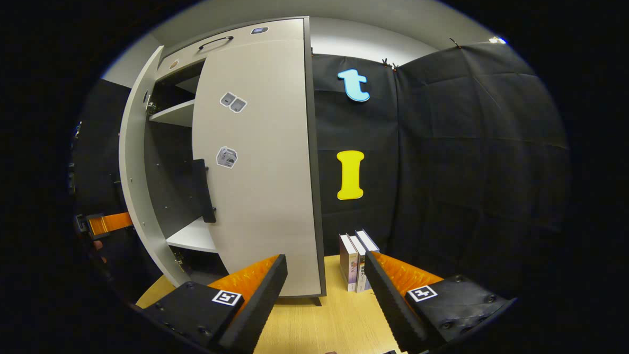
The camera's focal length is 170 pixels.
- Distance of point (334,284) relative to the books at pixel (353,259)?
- 20.6 centimeters
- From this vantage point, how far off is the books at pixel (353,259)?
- 48.1 centimeters
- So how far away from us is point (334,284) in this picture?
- 55.6 centimeters
